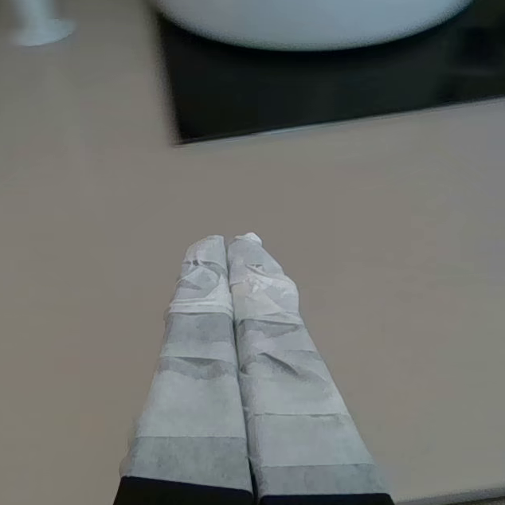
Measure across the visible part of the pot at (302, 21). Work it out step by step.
Physical size ≈ 24.1 cm
Edge pixels: (173, 21), (443, 21)
Size in pixels = 443 − 173 = 270 px
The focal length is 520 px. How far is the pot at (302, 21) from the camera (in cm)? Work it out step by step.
Distance = focal length × physical size ÷ size in pixels = 520 × 24.1 ÷ 270 = 46.4 cm
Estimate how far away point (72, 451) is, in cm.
25.9
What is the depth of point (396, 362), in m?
0.273
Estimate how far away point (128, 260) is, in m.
0.329
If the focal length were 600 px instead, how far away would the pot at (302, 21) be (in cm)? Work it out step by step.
Distance = focal length × physical size ÷ size in pixels = 600 × 24.1 ÷ 270 = 53.6 cm
